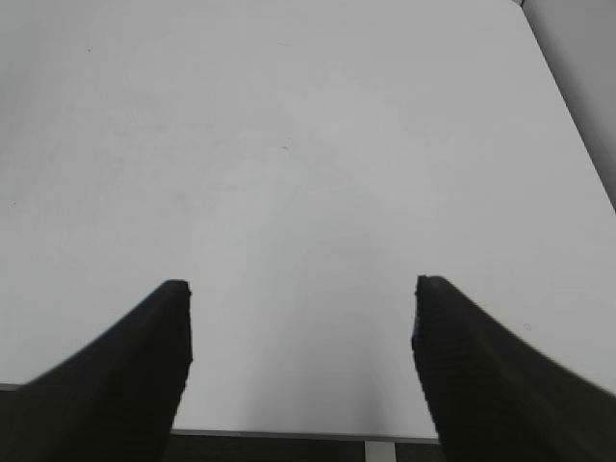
<question>Give me the range from the camera to point <358, 116>.</question>
<answer>48.8 centimetres</answer>
<question>So how far is point <88, 280> from point <10, 234>?</question>
<answer>7.7 centimetres</answer>
<question>Tell which is farther away: point <88, 280> or point <383, 122>.</question>
<answer>point <383, 122></answer>
<question>From this vantage point, how far off is point <64, 110>?</question>
<answer>45.1 centimetres</answer>
<question>Say which is nearer to the lens: point <23, 347> or point <132, 99>.</question>
<answer>point <23, 347></answer>
